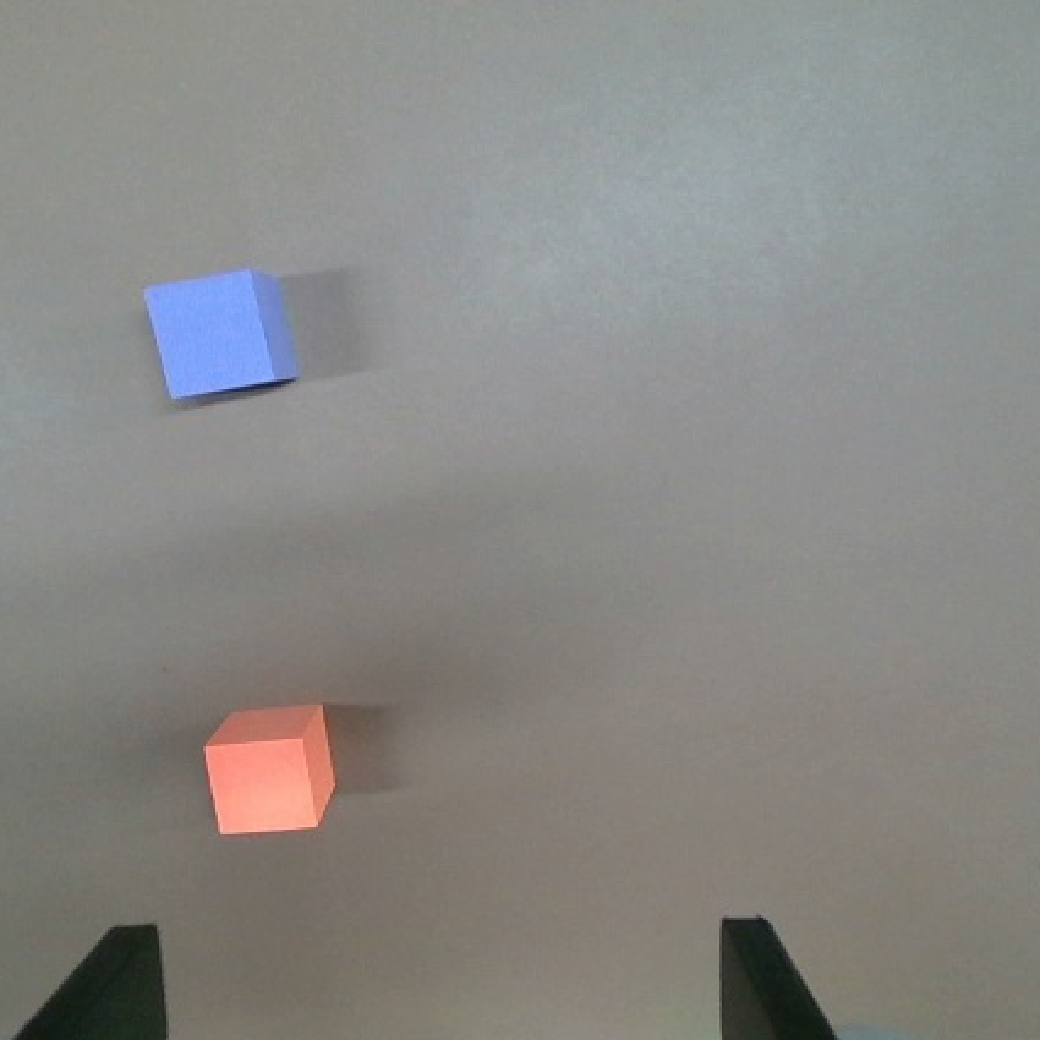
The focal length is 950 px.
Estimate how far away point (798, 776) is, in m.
0.64
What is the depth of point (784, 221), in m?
0.55
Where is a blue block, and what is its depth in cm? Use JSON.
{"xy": [223, 341], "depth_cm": 51.1}
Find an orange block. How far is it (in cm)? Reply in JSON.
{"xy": [267, 757], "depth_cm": 57.7}
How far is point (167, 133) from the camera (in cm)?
54.1
